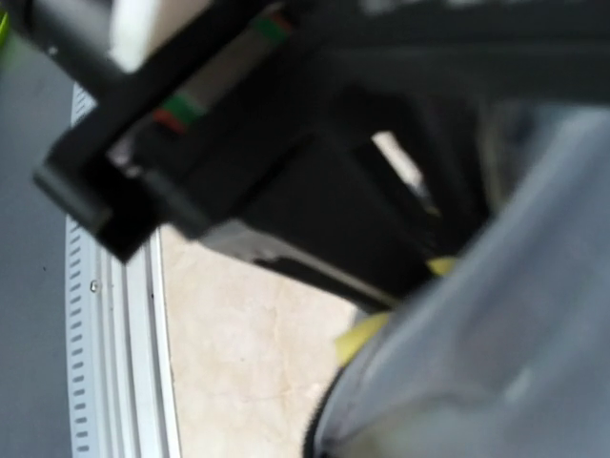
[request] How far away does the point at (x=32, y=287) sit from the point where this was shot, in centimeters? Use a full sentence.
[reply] Relative to the camera, the point at (x=32, y=287) sits at a depth of 43.5cm.
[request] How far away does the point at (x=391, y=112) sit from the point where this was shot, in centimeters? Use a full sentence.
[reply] Relative to the camera, the point at (x=391, y=112) sits at a depth of 10.2cm.
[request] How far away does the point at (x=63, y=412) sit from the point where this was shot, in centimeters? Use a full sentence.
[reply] Relative to the camera, the point at (x=63, y=412) sits at a depth of 36.2cm.
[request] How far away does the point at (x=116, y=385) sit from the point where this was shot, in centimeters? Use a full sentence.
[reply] Relative to the camera, the point at (x=116, y=385) sits at a depth of 33.0cm.
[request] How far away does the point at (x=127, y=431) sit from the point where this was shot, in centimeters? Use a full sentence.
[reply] Relative to the camera, the point at (x=127, y=431) sits at a depth of 31.4cm.
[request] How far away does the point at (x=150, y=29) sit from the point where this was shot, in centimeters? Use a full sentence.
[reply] Relative to the camera, the point at (x=150, y=29) sits at a depth of 8.1cm.
